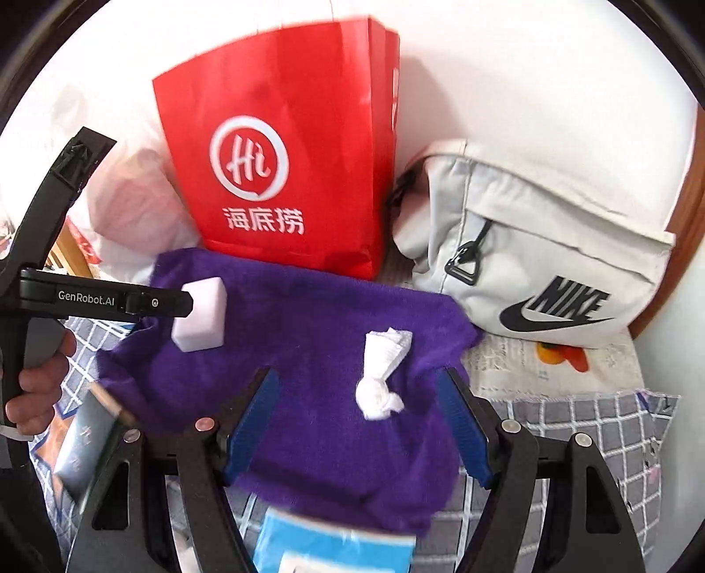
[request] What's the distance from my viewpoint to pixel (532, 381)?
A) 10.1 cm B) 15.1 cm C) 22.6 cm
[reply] C
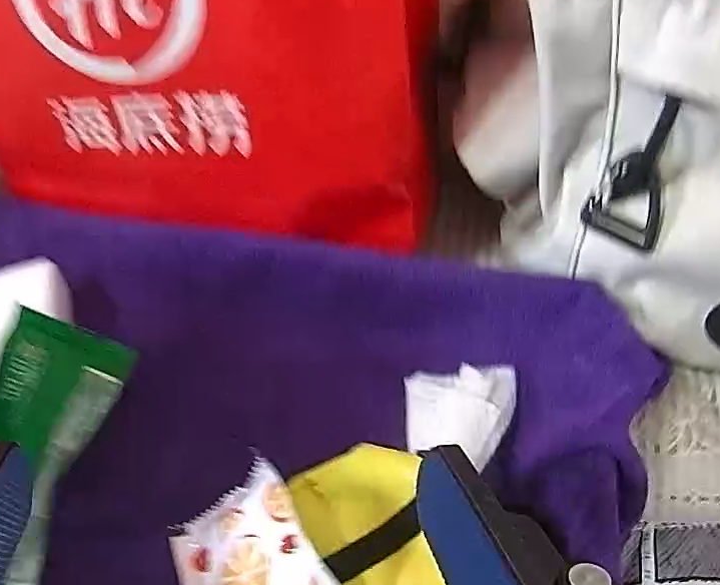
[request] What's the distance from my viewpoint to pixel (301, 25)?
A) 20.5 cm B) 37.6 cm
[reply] A
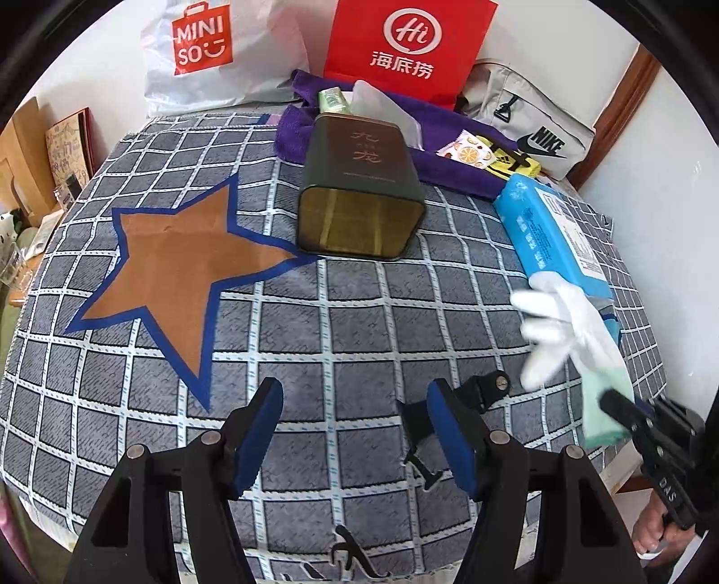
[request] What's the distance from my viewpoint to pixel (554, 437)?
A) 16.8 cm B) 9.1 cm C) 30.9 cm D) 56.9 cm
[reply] A
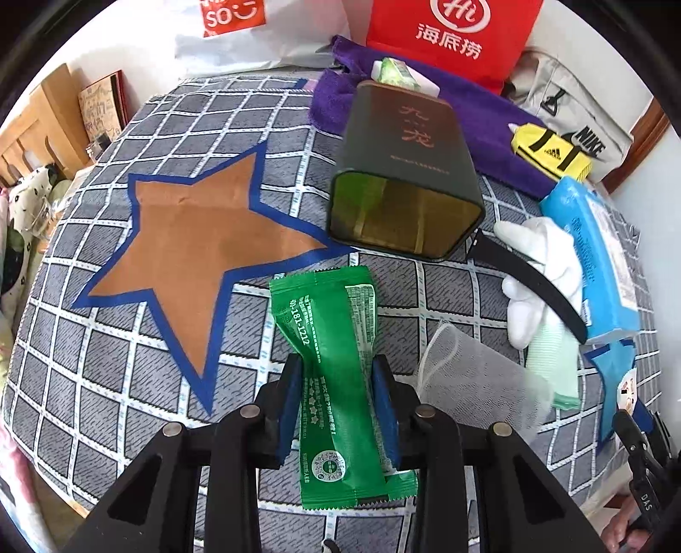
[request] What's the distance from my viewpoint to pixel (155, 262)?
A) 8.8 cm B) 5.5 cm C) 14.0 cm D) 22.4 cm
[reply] C
